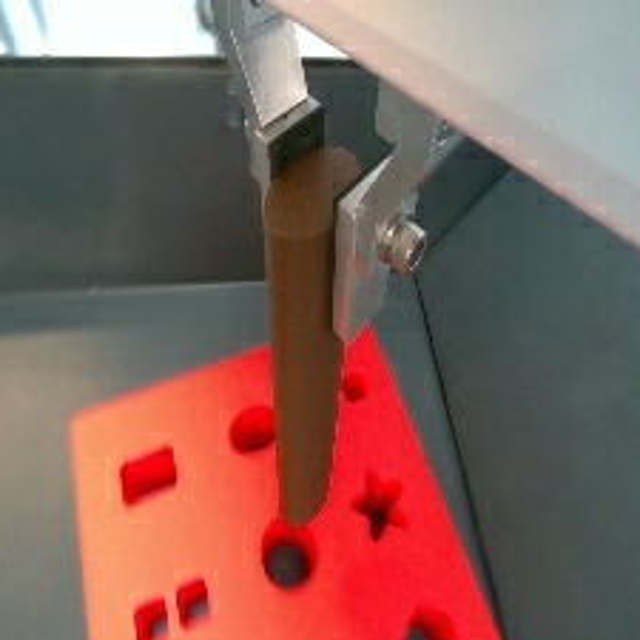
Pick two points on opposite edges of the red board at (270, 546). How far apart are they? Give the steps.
Actual size ≈ 23.5 cm
Opposite edges: (84, 564), (452, 529)
Size in the image = sqrt((452 - 84)^2 + (564 - 529)^2) = 370 px
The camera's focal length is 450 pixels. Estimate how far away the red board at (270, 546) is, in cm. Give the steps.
Depth = focal length * actual size / size in the image = 450 * 23.5 / 370 = 28.6 cm
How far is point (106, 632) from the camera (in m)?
0.255
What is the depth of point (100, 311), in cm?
40.4
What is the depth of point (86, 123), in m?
0.339
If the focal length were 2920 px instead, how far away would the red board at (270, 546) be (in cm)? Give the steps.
Depth = focal length * actual size / size in the image = 2920 * 23.5 / 370 = 185.5 cm
